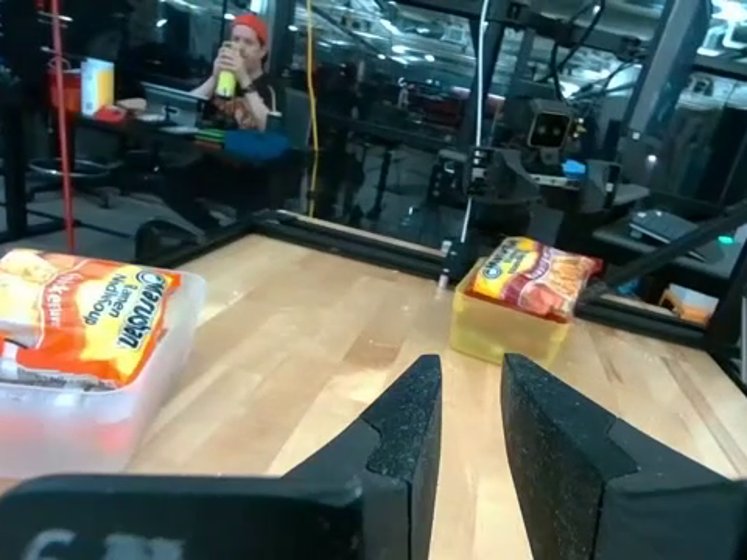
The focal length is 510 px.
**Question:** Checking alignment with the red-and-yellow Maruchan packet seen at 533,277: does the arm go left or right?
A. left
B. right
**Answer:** B.

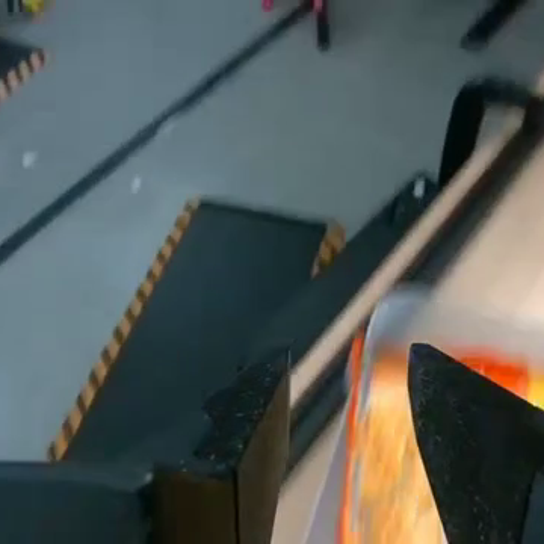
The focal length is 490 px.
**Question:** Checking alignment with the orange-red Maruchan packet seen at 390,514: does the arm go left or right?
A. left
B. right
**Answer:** B.

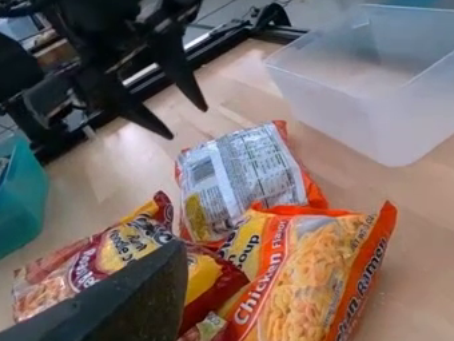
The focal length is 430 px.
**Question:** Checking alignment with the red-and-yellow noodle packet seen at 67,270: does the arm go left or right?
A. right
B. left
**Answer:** B.

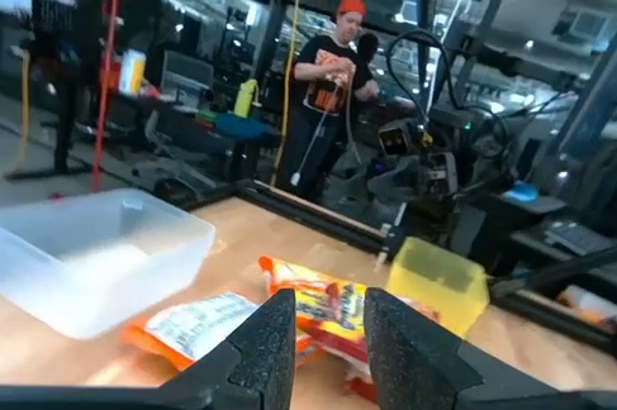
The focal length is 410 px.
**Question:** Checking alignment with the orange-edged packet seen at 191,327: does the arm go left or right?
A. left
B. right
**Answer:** A.

